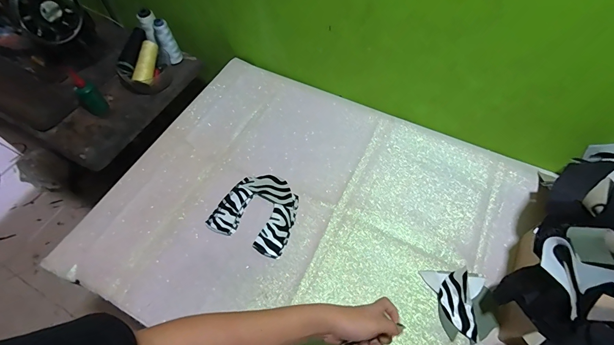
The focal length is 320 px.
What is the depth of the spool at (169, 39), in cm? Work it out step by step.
Opposite edges: (155, 19), (178, 63)
Actual span ≈ 12.9 cm
Span in pixels = √((178 - 155)² + (63 - 19)²) = 50 px
Depth = focal length · actual span / span in pixels = 320 · 12.9 / 50 = 82.6 cm
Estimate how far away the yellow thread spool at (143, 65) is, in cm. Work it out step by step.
Opposite edges: (152, 41), (141, 82)
Actual span ≈ 10.3 cm
Span in pixels = √((152 - 141)² + (82 - 41)²) = 42 px
Depth = focal length · actual span / span in pixels = 320 · 10.3 / 42 = 78.5 cm
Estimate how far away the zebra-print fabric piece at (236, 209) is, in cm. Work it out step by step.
Opposite edges: (218, 203), (289, 237)
Actual span ≈ 15.3 cm
Span in pixels = √((289 - 218)² + (237 - 203)²) = 79 px
Depth = focal length · actual span / span in pixels = 320 · 15.3 / 79 = 62.0 cm
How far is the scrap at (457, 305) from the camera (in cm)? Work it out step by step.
Opposite edges: (463, 267), (475, 342)
Actual span ≈ 12.6 cm
Span in pixels = √((475 - 463)² + (342 - 267)²) = 76 px
Depth = focal length · actual span / span in pixels = 320 · 12.6 / 76 = 53.1 cm
